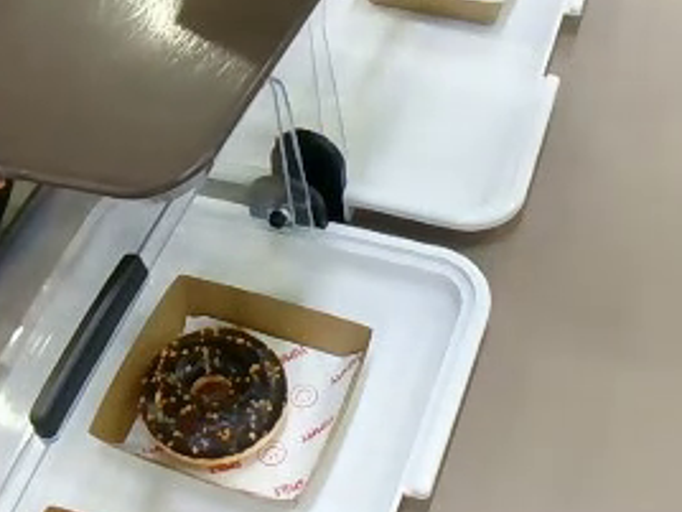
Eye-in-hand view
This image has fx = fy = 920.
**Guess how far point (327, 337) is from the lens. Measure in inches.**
23.5

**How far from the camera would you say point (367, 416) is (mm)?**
568

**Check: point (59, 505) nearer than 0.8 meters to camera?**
yes

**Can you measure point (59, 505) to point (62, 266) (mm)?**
195

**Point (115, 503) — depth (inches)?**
21.3

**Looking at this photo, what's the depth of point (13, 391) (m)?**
0.598

